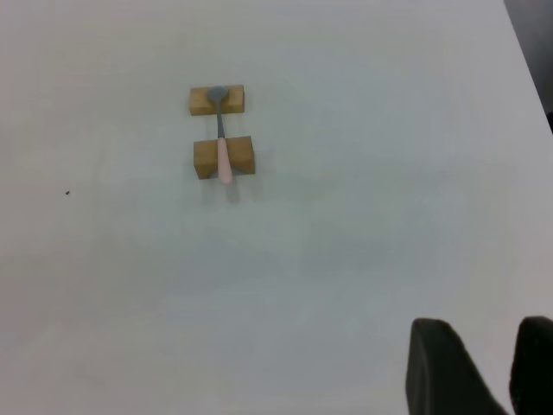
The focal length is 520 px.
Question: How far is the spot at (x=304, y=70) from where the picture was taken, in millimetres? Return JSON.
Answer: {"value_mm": 647}

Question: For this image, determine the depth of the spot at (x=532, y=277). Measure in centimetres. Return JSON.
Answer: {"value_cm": 50.2}

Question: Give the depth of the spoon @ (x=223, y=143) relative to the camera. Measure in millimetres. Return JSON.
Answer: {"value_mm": 555}

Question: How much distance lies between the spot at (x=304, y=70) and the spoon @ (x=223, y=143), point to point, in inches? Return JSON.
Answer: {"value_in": 6.5}

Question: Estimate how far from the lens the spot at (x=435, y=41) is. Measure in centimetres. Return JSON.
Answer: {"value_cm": 66.1}

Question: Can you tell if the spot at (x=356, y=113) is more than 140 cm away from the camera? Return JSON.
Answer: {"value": false}

